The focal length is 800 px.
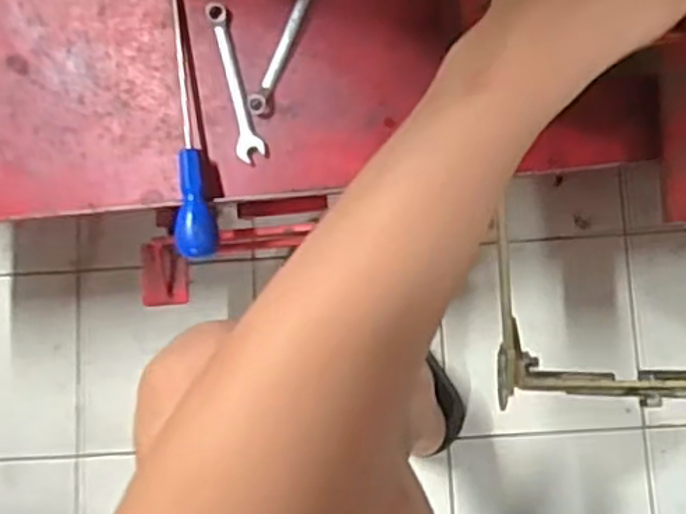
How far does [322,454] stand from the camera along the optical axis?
0.26 meters

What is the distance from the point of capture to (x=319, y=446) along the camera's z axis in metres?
0.26

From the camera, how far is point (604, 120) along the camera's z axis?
685mm

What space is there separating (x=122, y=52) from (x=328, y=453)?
21.80 inches

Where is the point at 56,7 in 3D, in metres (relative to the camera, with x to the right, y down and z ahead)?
(-0.255, -0.224, 0.727)

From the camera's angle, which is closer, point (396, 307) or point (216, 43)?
point (396, 307)

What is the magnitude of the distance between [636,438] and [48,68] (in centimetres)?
66.6

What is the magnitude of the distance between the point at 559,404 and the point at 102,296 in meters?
0.51

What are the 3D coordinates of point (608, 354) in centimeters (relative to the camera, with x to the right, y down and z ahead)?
(27.3, 10.0, 80.4)

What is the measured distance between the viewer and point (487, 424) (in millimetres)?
822

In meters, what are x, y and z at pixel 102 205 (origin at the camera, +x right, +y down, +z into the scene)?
(-0.211, -0.047, 0.725)

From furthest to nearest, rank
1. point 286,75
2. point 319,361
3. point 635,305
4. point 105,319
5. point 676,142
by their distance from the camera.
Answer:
1. point 105,319
2. point 635,305
3. point 286,75
4. point 676,142
5. point 319,361

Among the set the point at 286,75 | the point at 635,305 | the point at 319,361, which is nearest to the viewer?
the point at 319,361

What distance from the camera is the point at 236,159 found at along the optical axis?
2.311ft

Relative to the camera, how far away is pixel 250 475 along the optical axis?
0.842 ft

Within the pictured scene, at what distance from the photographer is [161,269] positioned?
2.513 ft

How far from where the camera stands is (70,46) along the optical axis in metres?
0.72

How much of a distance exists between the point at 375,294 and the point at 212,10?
1.700ft

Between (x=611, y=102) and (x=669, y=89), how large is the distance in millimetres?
82

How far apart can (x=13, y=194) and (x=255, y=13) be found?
26.9 cm

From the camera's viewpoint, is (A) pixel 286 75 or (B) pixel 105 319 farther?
(B) pixel 105 319

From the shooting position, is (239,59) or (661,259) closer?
(239,59)

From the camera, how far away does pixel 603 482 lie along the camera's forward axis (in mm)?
803
